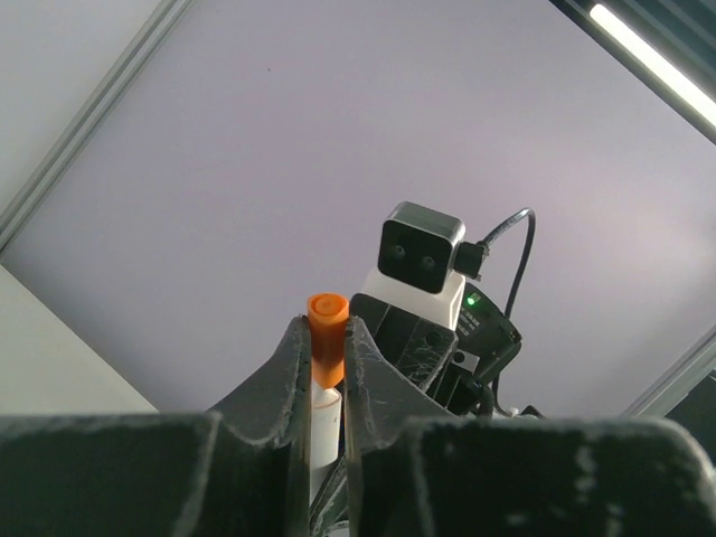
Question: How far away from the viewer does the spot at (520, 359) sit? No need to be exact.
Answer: 82 cm

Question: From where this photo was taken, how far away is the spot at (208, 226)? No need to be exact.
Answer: 84 cm

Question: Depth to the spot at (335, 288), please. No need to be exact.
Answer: 83 cm

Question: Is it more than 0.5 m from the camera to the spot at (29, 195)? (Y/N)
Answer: Y

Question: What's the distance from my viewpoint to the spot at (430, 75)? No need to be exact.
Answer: 79 cm

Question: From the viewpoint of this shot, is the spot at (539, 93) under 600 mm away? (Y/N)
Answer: N

